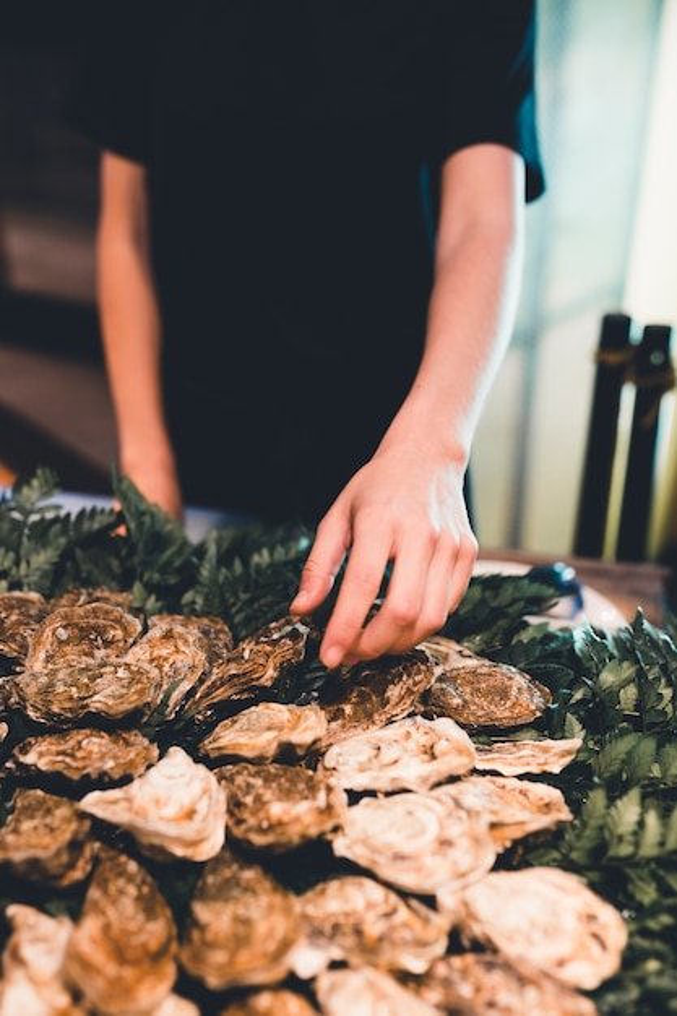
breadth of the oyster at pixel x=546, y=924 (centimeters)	5.4
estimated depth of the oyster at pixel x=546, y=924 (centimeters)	71.8
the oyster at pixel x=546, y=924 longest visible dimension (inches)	3.7
